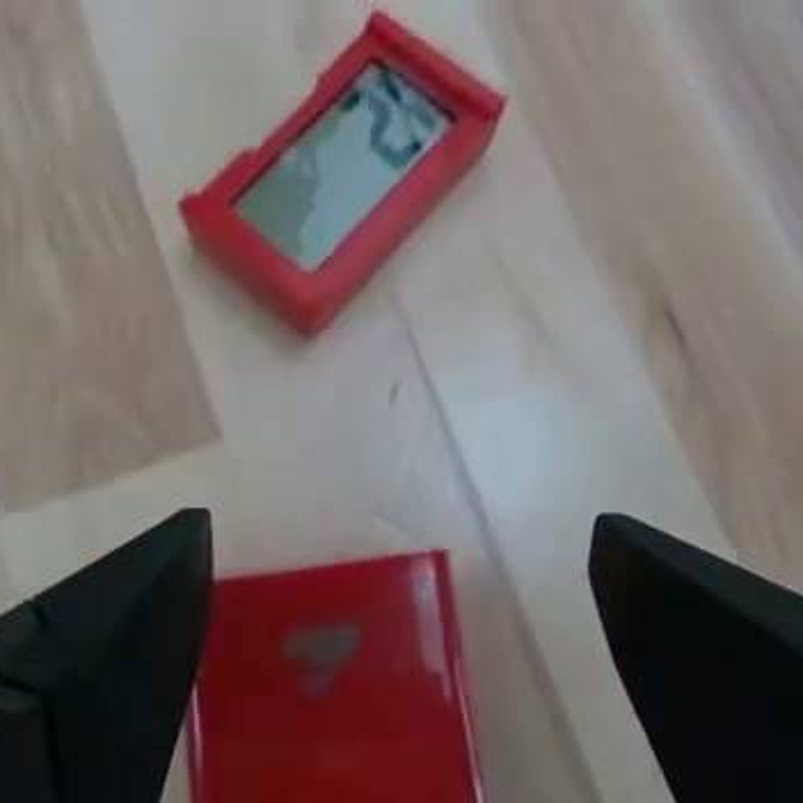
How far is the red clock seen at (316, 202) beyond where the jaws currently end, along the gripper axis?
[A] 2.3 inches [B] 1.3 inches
[A] 2.3 inches
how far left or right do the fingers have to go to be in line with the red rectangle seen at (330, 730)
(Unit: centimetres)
left by 1.1 centimetres
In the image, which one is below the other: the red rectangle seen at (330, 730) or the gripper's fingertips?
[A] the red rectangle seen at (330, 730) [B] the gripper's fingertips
[A] the red rectangle seen at (330, 730)
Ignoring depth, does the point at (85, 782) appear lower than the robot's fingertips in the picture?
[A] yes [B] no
[A] yes
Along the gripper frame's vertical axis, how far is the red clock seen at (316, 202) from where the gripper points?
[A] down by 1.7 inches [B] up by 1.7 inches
[B] up by 1.7 inches
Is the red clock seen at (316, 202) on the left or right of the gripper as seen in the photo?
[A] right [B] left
[B] left
